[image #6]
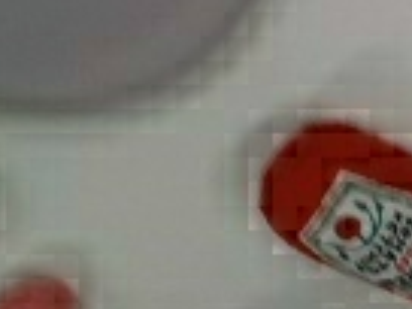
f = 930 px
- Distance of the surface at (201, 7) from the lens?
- 429 millimetres
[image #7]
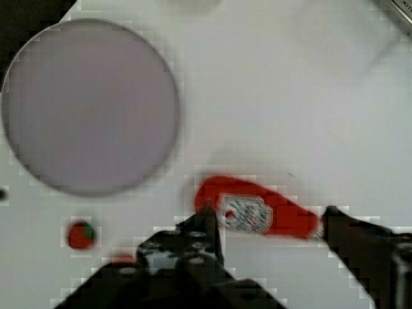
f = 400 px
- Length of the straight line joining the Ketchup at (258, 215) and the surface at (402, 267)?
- 339 millimetres
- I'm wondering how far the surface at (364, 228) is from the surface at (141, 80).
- 355 millimetres
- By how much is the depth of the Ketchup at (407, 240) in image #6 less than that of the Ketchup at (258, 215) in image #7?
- 63 millimetres
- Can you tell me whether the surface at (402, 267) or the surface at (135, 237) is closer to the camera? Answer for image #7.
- the surface at (402, 267)
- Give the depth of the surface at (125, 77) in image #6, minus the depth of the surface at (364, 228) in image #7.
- 285 millimetres
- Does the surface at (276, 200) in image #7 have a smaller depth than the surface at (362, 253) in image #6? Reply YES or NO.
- NO
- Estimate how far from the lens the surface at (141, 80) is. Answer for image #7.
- 461 millimetres
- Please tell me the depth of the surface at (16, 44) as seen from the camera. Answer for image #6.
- 438 millimetres
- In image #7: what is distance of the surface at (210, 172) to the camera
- 485 millimetres
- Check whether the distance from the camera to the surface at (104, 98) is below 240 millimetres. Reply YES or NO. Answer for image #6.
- NO
